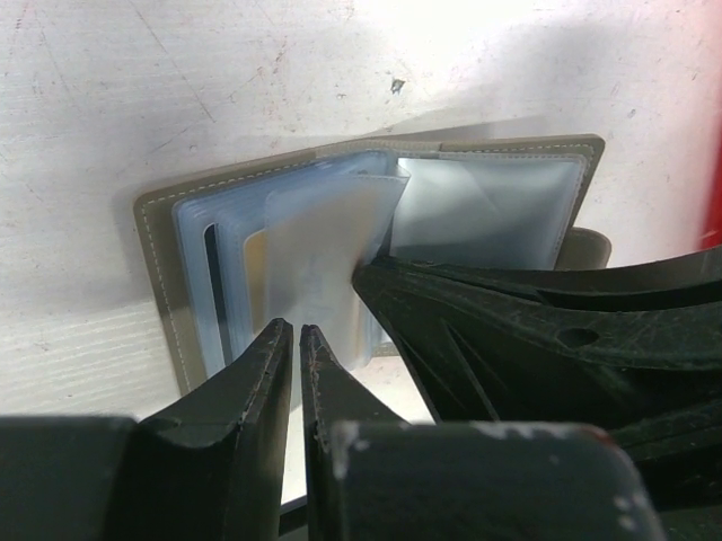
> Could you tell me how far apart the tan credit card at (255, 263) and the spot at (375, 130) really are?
59 millimeters
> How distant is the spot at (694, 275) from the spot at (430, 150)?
85 millimeters
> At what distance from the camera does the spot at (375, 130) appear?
164 millimeters
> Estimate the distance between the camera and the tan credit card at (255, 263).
153 millimeters
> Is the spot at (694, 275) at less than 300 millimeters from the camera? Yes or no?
yes
